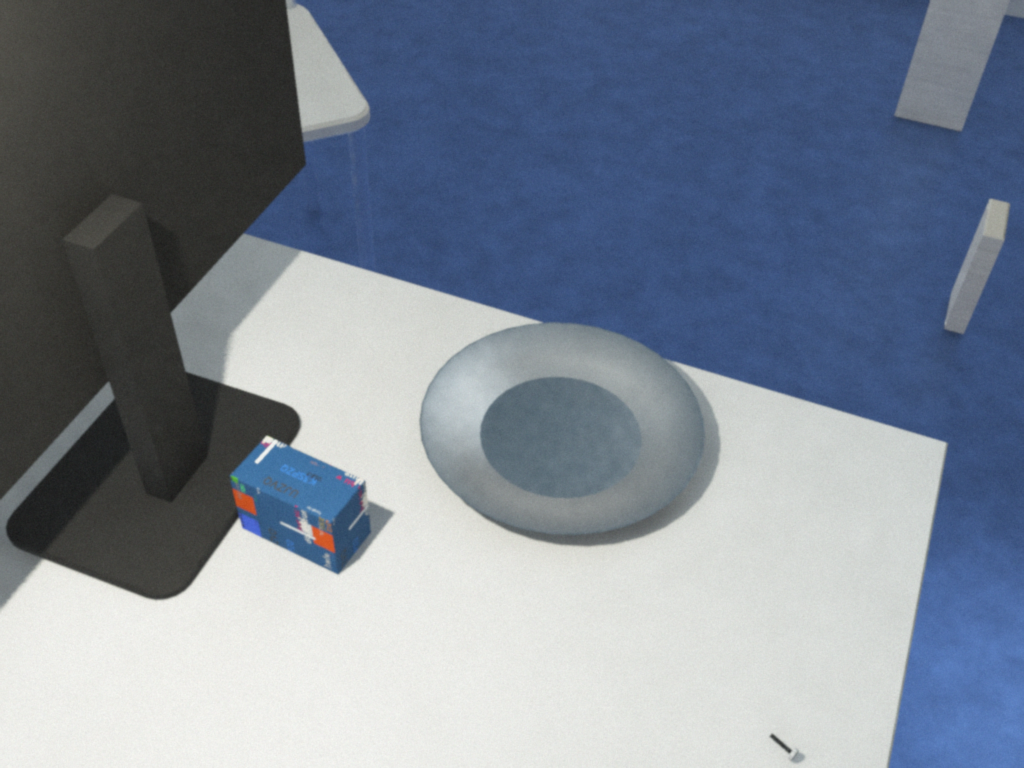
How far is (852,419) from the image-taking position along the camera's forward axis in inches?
40.72

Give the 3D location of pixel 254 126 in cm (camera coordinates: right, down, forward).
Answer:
(-21.5, -21.5, 93.8)

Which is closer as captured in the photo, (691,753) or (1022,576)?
(691,753)

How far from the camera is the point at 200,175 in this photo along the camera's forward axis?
882 mm

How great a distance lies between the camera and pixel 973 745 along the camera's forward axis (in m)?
1.582

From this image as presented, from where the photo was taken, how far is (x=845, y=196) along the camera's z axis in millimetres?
2483

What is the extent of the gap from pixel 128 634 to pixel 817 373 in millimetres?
1522

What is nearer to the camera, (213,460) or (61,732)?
(61,732)

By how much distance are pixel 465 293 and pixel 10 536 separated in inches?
54.58

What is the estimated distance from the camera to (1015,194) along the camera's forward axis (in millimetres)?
2506

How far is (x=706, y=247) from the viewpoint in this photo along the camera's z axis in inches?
92.28

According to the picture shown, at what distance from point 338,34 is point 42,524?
2.248 metres

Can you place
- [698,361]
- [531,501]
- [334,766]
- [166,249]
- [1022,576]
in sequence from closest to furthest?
1. [334,766]
2. [166,249]
3. [531,501]
4. [1022,576]
5. [698,361]

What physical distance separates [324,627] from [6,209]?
1.253ft

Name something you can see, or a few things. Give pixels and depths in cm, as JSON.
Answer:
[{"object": "monitor", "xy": [94, 279], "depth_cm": 76.1}, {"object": "box", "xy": [302, 504], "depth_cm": 86.1}]

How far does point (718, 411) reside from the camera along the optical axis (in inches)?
40.81

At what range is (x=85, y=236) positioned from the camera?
2.454ft

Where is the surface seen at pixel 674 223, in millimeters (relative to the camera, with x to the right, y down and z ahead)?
(348, -343, 2398)
